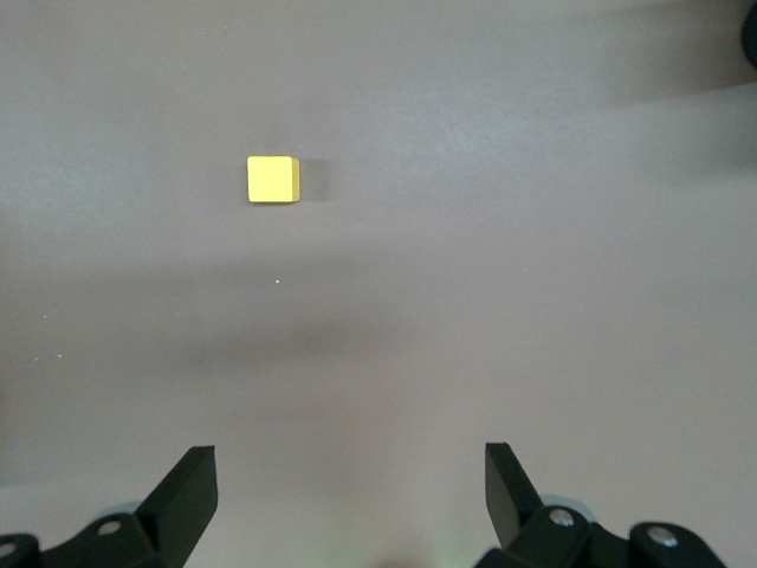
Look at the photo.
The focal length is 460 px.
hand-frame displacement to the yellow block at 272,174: 10.6 centimeters to the left; 14.2 centimeters up; 36.0 centimeters forward
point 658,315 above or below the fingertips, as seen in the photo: above
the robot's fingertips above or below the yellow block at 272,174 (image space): below
